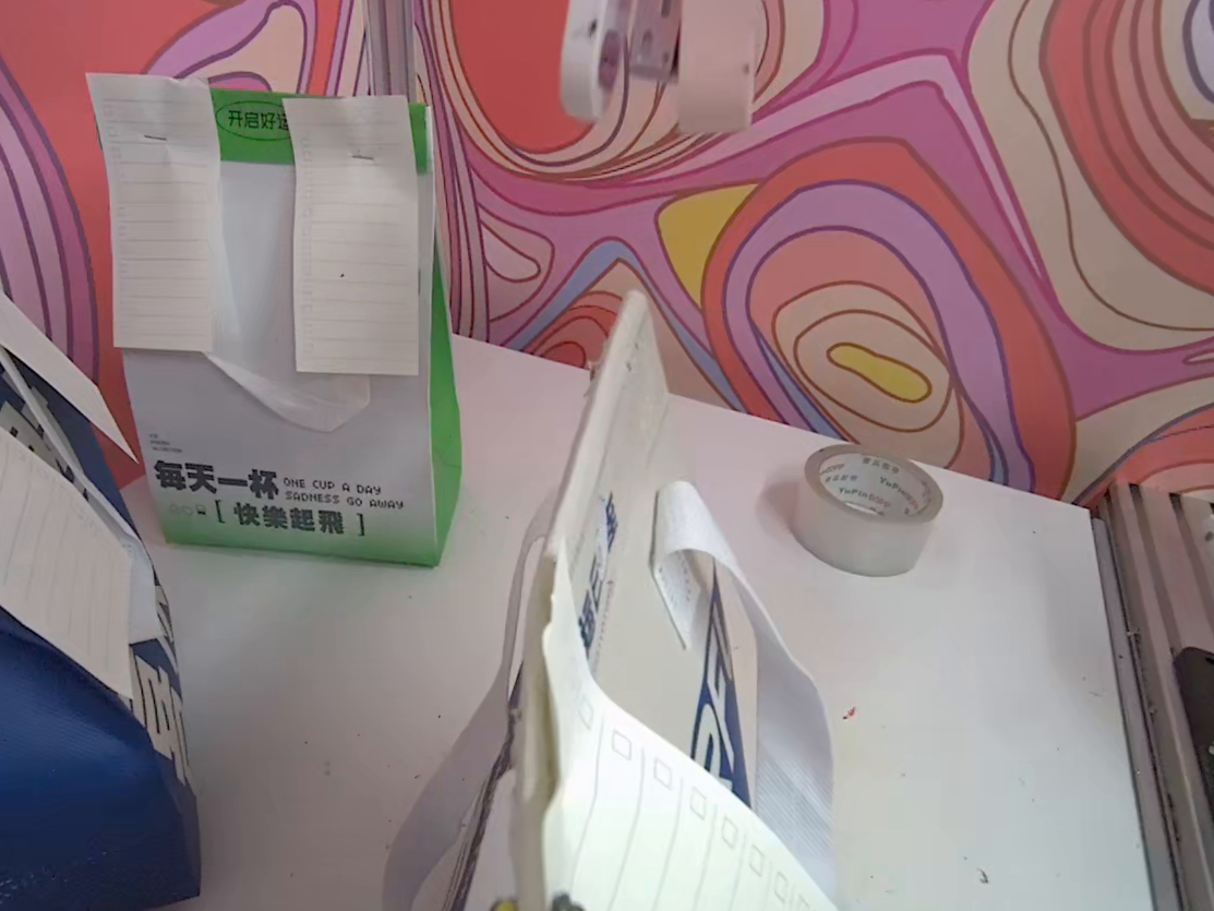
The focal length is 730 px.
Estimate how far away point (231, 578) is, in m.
0.511
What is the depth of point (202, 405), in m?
0.465
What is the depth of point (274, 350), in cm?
44.2
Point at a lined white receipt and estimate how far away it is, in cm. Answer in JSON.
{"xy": [358, 180], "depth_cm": 41.5}
